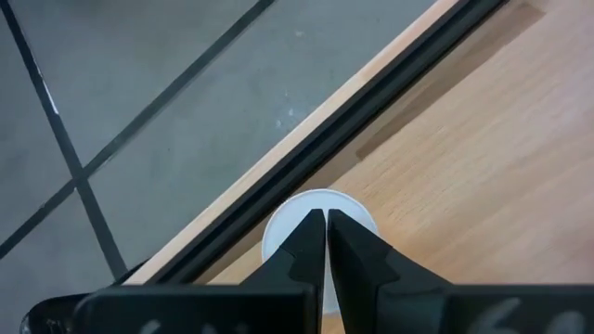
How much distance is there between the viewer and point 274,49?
1331mm

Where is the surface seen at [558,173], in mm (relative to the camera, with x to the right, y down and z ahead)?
(133, 2, 153)

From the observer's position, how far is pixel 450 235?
159 mm

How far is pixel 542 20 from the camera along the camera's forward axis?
0.178 meters

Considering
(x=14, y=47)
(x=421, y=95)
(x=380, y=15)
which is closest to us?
(x=421, y=95)

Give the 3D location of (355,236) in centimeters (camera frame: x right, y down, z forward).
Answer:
(1.5, 1.8, 8.1)

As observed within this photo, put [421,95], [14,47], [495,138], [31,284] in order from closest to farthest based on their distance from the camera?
[495,138]
[421,95]
[31,284]
[14,47]

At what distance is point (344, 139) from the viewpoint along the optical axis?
0.230m

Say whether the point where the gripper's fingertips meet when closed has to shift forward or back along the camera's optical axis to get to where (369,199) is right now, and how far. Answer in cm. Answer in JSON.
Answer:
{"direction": "forward", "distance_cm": 6.8}

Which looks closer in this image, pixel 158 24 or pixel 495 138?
pixel 495 138

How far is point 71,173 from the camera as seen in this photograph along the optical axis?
4.977 ft

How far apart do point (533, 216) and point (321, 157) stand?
133 mm

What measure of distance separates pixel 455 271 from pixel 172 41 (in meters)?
1.738

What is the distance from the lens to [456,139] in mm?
173

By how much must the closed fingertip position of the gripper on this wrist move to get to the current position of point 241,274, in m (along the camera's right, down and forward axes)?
(-0.045, 0.045, 0.074)

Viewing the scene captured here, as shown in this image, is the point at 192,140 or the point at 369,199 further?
the point at 192,140

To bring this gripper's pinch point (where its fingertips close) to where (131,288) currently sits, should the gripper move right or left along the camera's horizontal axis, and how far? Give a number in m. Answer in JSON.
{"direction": "left", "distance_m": 0.030}

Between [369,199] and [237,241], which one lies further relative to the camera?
[237,241]

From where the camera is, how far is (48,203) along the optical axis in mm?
1510

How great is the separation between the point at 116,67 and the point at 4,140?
2.774ft

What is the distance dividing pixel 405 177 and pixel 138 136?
152.7 centimetres

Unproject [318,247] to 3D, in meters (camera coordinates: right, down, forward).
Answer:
(0.005, 0.019, 0.075)

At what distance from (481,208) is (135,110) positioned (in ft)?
5.424

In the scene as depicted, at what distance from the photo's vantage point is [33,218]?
1515mm

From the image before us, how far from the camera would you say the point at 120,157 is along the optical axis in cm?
144.3

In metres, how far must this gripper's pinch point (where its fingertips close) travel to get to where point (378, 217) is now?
0.073

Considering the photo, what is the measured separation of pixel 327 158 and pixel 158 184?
1274 millimetres
